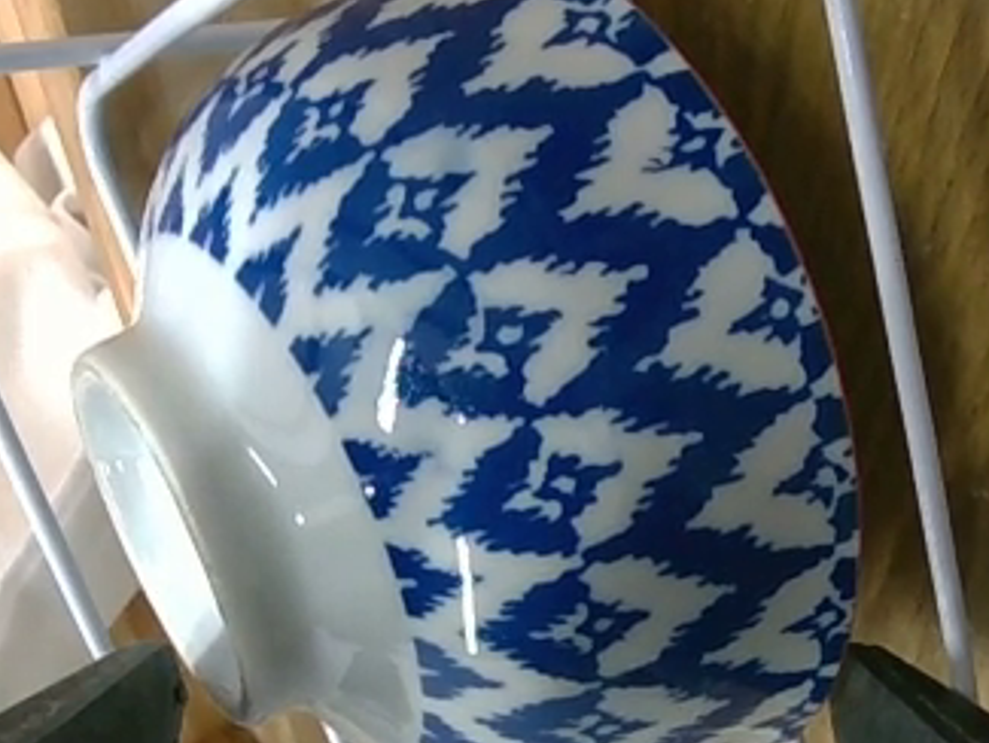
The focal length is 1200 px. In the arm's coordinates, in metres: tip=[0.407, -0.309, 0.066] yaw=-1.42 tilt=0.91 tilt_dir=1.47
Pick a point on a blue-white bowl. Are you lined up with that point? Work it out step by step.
Blue-white bowl: pixel (464, 427)
Going straight down, the gripper lands at: (504, 670)
Offset right in the picture ≈ 0.009 m, ignoring height (the point only appears left of the landing spot because of the viewpoint)
Offset up in the picture ≈ 0.045 m
Picture right, in the arm's axes = (cos(yaw), sin(yaw)) = (cos(-1.42), sin(-1.42)) = (0.150, -0.989)
Picture up, in the arm's axes = (-sin(yaw), cos(yaw)) = (0.989, 0.150)
Move = offset right · picture right + offset up · picture up = 0.009 · (0.150, -0.989) + 0.045 · (0.989, 0.150) = (0.046, -0.002) m
Goal = tip + move = (0.407, -0.309) + (0.046, -0.002) = (0.453, -0.311) m
Distance to move = √(0.046² + (-0.002)²) = 0.046 m
Lined up (within 0.02 m)? 0.046 ≥ 0.02, so no
